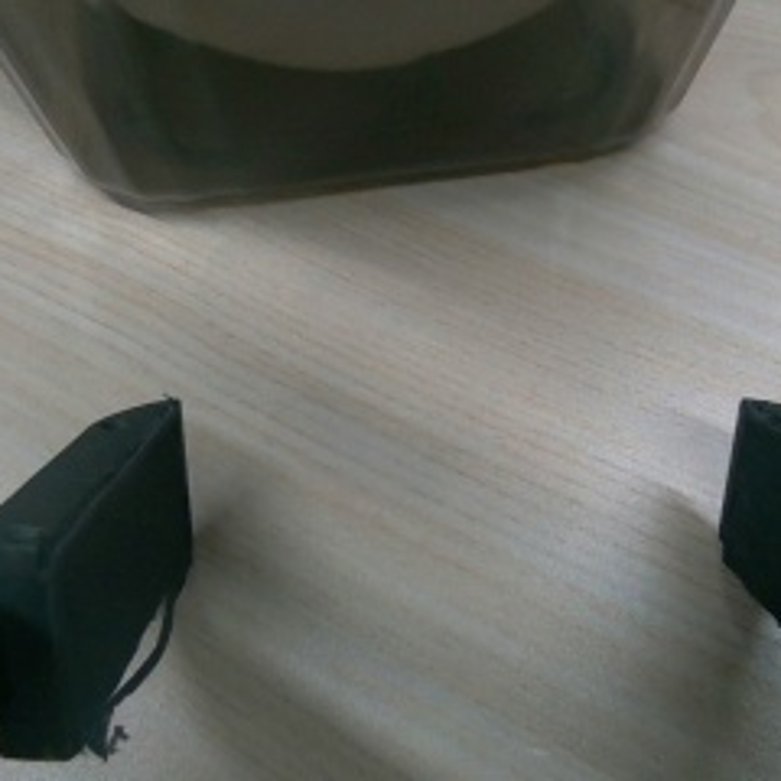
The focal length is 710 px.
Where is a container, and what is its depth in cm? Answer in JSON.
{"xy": [209, 99], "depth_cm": 11.1}
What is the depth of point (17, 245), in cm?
13.2
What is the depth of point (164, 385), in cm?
11.7
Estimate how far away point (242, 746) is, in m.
0.091
